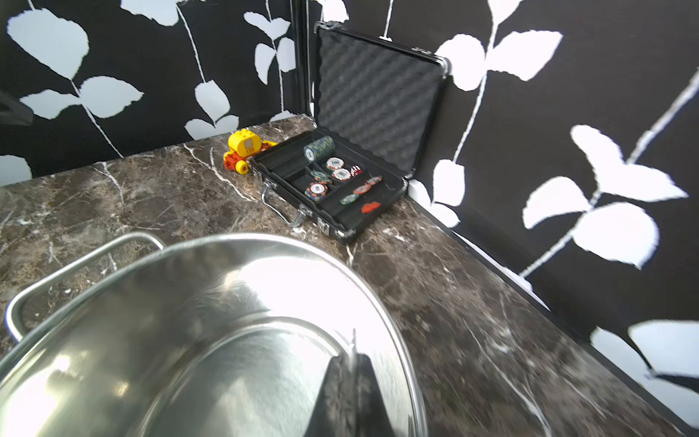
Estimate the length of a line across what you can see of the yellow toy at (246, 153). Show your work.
Real size ≈ 8.9 cm
Opposite edges: (238, 172), (256, 134)
Apparent size = √((256 − 238)² + (172 − 134)²) = 42 px
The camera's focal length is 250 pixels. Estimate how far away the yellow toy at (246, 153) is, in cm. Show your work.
Depth = focal length × real size / apparent size = 250 × 8.9 / 42 = 53.0 cm
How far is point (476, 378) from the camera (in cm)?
31.7
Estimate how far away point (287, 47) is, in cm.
67.9
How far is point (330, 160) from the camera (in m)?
0.587
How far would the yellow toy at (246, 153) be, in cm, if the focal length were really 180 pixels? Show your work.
Depth = focal length × real size / apparent size = 180 × 8.9 / 42 = 38.1 cm
